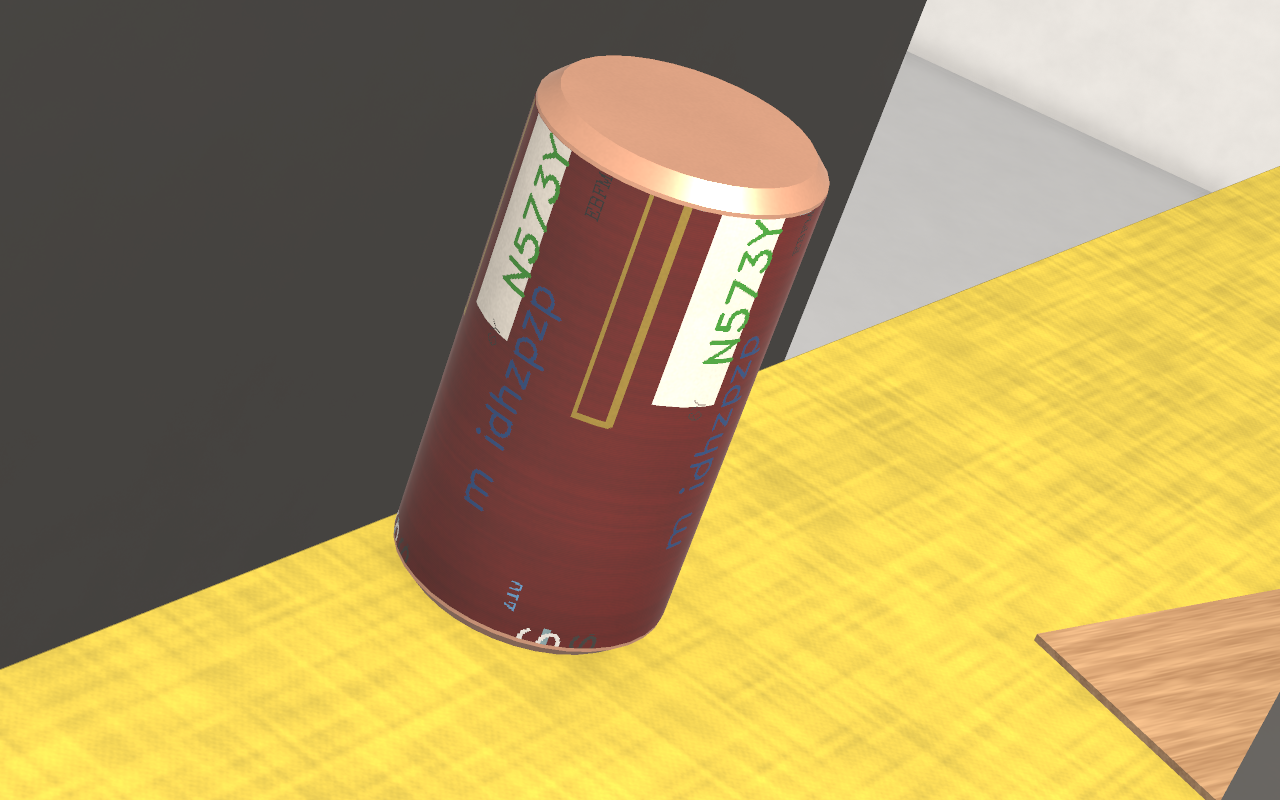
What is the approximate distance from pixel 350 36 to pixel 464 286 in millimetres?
171

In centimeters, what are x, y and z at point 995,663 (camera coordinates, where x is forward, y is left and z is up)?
(68.9, -8.7, -6.5)

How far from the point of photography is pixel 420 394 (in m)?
1.110

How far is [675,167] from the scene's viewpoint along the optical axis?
0.574 m

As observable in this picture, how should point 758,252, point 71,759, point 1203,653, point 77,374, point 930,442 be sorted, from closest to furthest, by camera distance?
point 71,759 < point 758,252 < point 1203,653 < point 930,442 < point 77,374

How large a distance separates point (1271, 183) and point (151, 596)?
444 mm

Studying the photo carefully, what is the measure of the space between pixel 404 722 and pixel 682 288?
0.109 metres

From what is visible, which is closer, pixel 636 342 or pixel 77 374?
pixel 636 342

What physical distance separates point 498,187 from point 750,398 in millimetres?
326

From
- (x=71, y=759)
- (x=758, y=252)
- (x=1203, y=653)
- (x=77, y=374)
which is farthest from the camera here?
(x=77, y=374)

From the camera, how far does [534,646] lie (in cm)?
62.5

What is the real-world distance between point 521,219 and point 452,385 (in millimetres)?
46

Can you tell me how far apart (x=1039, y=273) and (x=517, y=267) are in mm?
348

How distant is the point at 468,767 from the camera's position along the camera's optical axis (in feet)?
1.923

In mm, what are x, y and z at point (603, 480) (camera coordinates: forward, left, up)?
(604, 8, -17)

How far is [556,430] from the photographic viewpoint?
0.599 m

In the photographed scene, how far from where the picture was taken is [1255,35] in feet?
11.694

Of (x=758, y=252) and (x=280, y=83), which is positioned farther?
(x=280, y=83)

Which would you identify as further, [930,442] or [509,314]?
[930,442]

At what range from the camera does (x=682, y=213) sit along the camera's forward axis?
57.3 centimetres

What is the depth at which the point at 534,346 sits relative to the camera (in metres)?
0.595

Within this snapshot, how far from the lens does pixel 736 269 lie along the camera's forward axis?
22.96 inches

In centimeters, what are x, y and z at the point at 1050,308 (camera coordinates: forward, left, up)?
(88.5, -13.0, 2.9)
